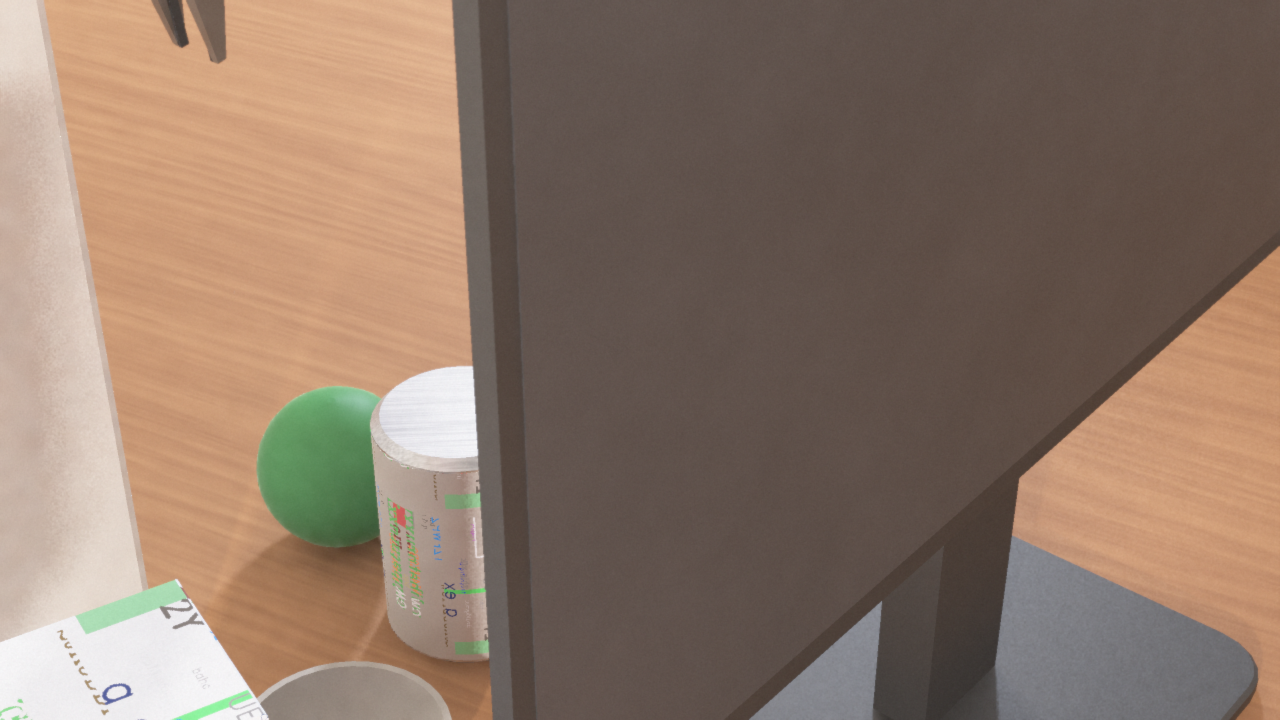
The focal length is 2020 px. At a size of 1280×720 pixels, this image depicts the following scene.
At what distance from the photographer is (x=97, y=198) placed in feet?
3.980

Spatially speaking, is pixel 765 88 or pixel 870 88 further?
pixel 870 88

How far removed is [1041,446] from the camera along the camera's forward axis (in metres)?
0.780

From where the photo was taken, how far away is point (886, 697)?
82.5cm

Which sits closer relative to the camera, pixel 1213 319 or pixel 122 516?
pixel 122 516

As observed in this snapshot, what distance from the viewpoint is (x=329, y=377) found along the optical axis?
105.4cm

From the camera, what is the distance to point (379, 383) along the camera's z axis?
3.442 ft

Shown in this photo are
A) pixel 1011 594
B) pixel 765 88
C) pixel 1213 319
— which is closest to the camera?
pixel 765 88

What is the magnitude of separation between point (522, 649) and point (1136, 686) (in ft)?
1.284

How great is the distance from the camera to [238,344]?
108.0 cm

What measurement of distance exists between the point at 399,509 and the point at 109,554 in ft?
0.395

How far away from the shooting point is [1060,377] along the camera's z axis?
2.521 feet

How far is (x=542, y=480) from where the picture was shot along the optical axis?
1.699 feet

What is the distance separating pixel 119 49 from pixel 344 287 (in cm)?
36.7

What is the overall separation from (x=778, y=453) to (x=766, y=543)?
3.3cm

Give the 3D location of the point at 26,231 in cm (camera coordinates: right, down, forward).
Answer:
(-20.7, -4.3, 68.1)

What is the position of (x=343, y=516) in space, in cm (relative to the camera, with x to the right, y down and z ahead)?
(-13.2, 7.0, 89.8)

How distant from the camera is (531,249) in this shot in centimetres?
47.9

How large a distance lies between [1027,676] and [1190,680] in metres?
0.068

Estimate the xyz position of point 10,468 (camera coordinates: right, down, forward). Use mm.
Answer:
(-220, 38, 704)

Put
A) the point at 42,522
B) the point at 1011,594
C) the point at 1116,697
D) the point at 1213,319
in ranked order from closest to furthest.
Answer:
1. the point at 42,522
2. the point at 1116,697
3. the point at 1011,594
4. the point at 1213,319

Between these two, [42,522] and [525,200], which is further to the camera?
[42,522]

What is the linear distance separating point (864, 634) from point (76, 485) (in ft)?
1.112
